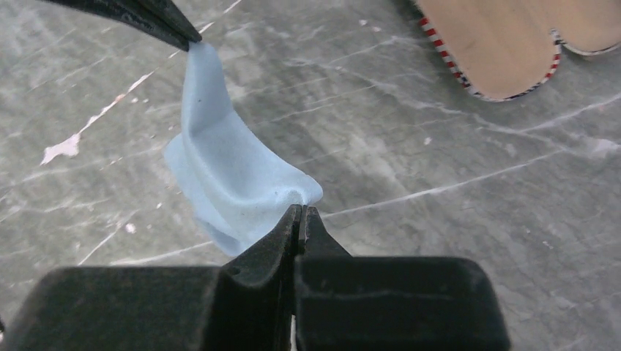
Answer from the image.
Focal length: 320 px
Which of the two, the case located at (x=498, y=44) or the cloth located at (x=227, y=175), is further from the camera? The case lies farther out.
